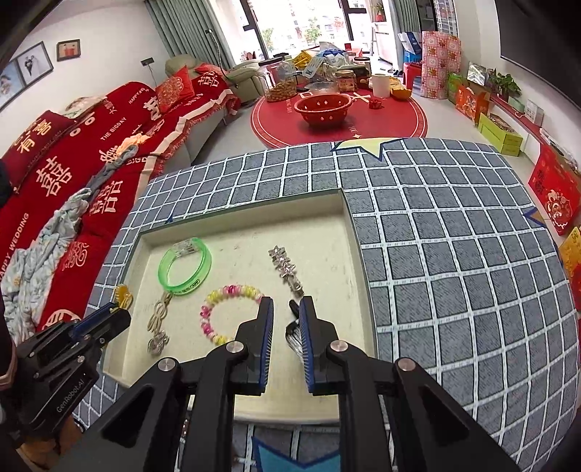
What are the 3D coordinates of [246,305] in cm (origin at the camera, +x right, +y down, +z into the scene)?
(-3.7, 5.6, 21.0)

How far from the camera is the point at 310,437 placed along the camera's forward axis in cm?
13.0

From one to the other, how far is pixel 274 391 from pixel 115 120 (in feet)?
6.594

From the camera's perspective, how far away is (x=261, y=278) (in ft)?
0.735

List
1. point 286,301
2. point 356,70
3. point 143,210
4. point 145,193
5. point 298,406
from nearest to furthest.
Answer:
point 298,406
point 286,301
point 143,210
point 145,193
point 356,70

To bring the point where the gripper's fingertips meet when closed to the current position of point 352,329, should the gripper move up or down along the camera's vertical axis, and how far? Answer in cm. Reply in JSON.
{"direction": "down", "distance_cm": 3.2}

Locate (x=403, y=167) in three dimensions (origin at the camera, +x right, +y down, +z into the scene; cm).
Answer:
(16.8, -11.4, 26.8)

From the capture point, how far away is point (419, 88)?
1.575 meters

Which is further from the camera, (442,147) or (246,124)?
(246,124)

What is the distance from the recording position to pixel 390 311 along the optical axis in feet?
0.574

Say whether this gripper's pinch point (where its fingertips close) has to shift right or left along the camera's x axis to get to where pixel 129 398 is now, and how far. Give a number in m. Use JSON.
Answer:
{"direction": "left", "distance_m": 0.050}

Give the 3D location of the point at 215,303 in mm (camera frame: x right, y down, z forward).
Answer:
(-71, 57, 219)

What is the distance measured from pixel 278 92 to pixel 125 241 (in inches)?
34.87

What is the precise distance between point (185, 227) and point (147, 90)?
7.415 ft

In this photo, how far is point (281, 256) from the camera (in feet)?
0.741

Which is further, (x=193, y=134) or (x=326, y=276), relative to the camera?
(x=193, y=134)

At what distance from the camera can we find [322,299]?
197 millimetres

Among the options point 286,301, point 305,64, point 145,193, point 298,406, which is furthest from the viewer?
point 305,64

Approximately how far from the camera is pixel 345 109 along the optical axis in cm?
52.9

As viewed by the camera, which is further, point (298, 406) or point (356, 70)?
point (356, 70)

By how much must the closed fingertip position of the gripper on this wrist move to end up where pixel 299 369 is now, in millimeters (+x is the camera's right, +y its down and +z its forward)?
(11, 64, 37)

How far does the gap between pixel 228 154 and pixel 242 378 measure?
5.550 feet

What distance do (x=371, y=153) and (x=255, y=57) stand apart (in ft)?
14.556

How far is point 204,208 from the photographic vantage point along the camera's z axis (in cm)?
32.4

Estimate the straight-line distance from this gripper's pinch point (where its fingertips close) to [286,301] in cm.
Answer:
7.5

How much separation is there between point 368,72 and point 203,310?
120.9cm

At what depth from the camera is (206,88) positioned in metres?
1.497
